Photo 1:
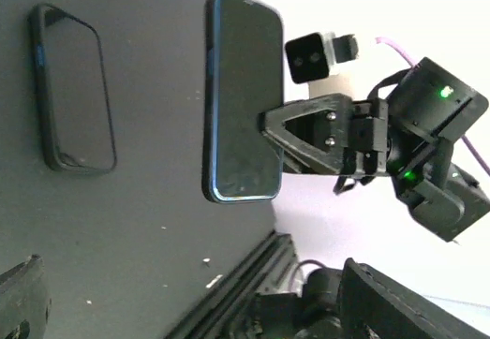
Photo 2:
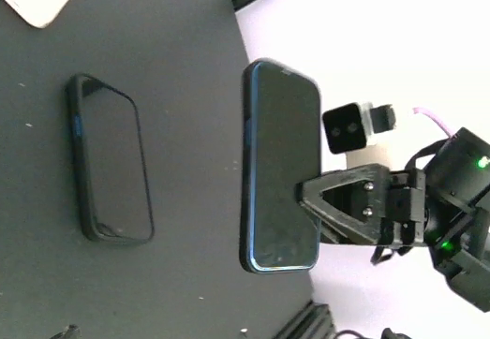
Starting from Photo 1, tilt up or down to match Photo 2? Up
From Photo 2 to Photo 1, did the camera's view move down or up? Down
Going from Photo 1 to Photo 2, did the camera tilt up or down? Up
